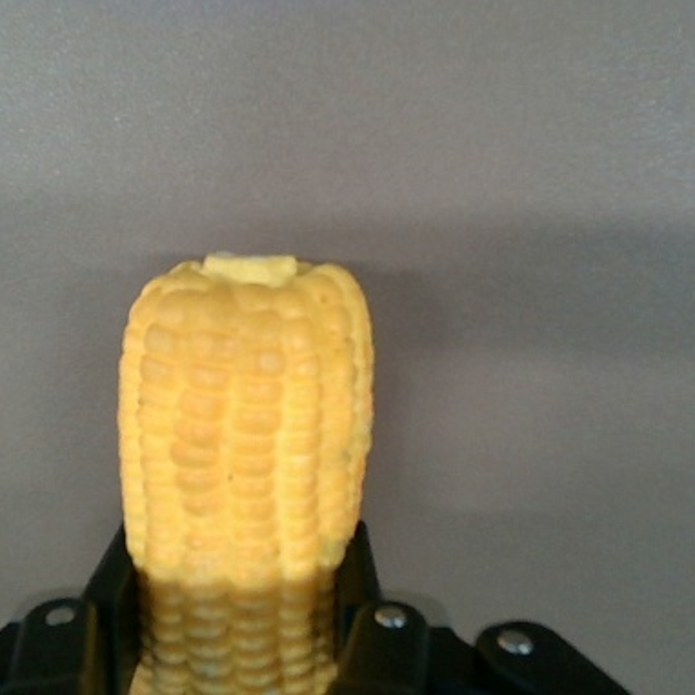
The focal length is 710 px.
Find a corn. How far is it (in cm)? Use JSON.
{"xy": [246, 366], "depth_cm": 11.9}
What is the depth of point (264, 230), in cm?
15.7
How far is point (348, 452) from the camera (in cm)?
13.1
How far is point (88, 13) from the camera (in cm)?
15.1
